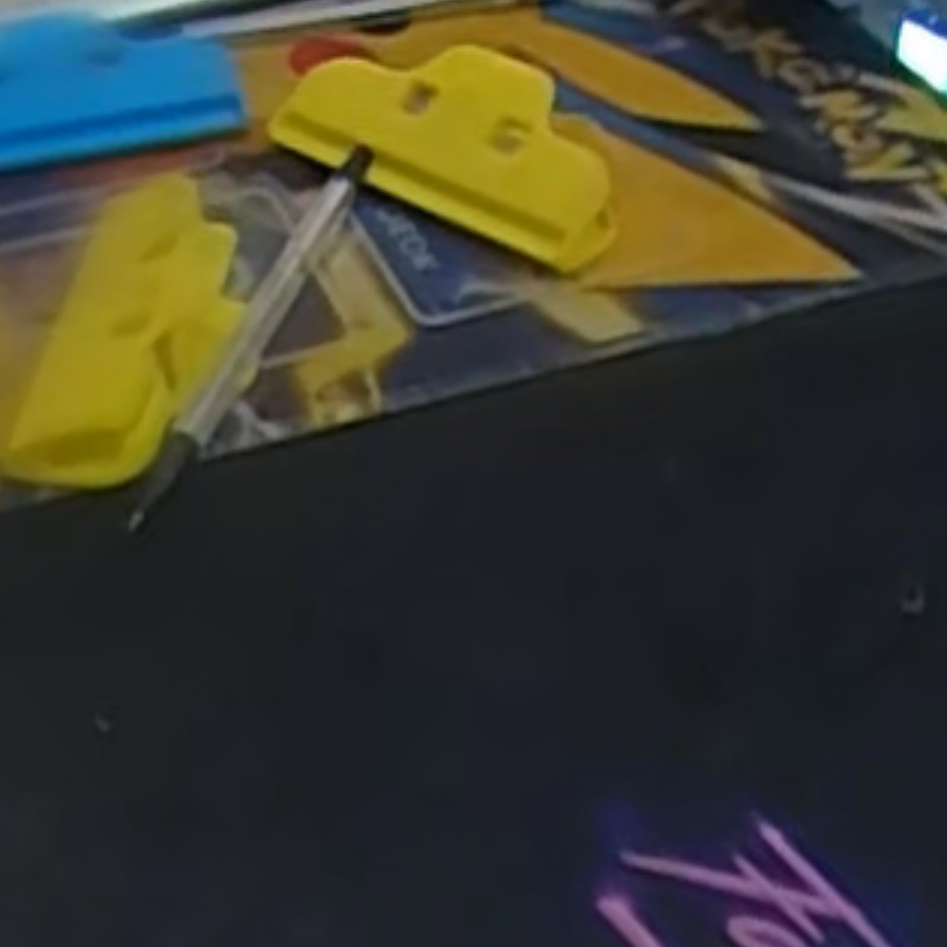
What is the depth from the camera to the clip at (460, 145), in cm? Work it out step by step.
Edge pixels: (291, 89), (614, 234)
Real span parallel to the image plane ~ 9.4 cm
Span in the image = sqrt((614 - 291)**2 + (234 - 89)**2) = 354 px
Focal length ~ 1950 px
Distance = focal length * real span / span in the image = 1950 * 9.4 / 354 = 51.8 cm
